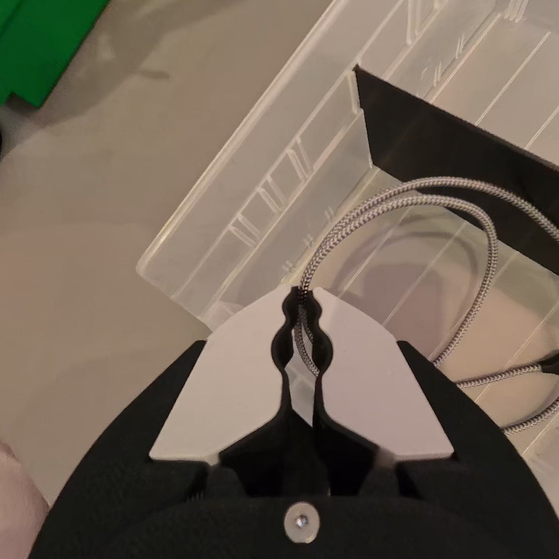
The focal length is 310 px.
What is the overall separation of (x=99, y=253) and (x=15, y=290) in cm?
9.7

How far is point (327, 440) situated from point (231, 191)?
0.375 ft

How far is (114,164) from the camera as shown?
306 mm

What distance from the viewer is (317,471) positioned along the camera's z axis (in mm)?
176

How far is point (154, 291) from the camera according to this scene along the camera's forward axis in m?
0.262

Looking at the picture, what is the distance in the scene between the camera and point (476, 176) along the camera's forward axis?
149mm

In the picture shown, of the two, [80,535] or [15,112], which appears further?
[15,112]

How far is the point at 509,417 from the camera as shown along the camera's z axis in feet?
0.520

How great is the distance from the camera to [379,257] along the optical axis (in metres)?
0.205

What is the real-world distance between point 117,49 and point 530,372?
438mm

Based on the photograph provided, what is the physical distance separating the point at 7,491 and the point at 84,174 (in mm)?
331

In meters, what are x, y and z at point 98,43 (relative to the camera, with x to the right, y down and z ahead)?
(-0.175, -0.229, 0.347)

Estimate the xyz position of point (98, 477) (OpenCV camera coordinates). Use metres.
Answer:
(-0.035, 0.039, 0.061)

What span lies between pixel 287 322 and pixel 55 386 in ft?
0.875

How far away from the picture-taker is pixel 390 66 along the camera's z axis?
17.3cm

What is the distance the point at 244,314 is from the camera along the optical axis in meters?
0.110

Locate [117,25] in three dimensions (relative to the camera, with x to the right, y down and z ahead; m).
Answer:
(-0.154, -0.244, 0.342)

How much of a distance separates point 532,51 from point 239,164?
21.5cm

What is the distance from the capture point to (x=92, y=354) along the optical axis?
0.268 m
